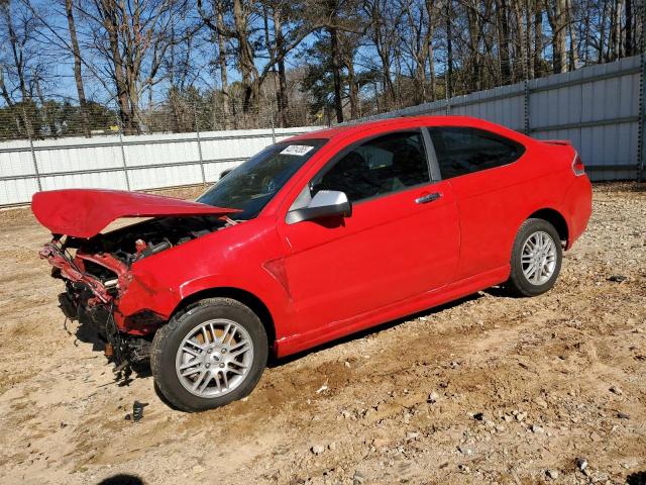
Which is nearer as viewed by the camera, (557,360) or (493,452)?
(493,452)

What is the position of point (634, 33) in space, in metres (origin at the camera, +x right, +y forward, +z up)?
(10.94, 17.77, 7.32)

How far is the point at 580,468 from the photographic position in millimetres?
2369

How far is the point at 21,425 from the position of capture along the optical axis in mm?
3295

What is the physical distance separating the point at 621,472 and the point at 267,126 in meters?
23.4

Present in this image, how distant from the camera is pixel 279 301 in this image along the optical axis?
10.9ft

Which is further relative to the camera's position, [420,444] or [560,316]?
[560,316]

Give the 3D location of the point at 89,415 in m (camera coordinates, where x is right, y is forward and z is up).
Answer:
(-1.55, 3.36, -1.15)

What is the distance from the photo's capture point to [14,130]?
18.7m

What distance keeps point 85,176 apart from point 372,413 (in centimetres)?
1914

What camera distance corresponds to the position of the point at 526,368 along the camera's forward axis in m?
3.37

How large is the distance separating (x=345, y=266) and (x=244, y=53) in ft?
89.0

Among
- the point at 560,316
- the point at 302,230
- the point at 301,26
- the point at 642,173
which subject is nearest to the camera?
the point at 302,230

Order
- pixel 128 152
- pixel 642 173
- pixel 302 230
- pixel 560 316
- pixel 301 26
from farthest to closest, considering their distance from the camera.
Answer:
pixel 301 26, pixel 128 152, pixel 642 173, pixel 560 316, pixel 302 230

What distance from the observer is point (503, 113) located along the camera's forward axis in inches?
558

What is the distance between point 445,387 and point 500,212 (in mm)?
1663

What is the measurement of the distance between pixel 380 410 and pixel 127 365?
161 cm

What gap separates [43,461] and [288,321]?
1.61 m

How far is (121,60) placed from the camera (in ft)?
88.8

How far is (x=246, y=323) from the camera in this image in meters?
3.23

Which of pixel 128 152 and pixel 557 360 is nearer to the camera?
pixel 557 360

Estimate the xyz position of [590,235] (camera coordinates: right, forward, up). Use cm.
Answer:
(359, 678, 9)

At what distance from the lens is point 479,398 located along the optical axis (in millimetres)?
3061
